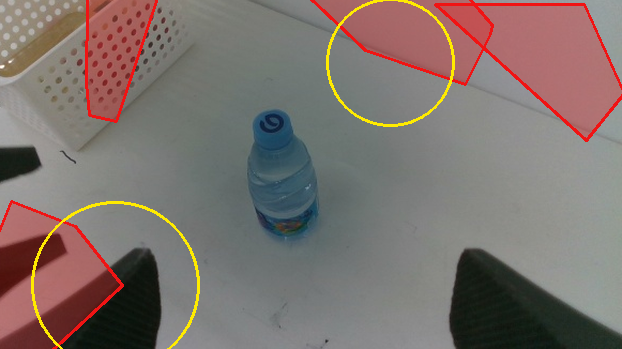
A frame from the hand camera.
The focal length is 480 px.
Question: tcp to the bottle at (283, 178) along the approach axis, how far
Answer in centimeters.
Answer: The bottle at (283, 178): 27.7 cm.

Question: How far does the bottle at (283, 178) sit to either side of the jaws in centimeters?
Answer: Around 0.4 cm to the left.

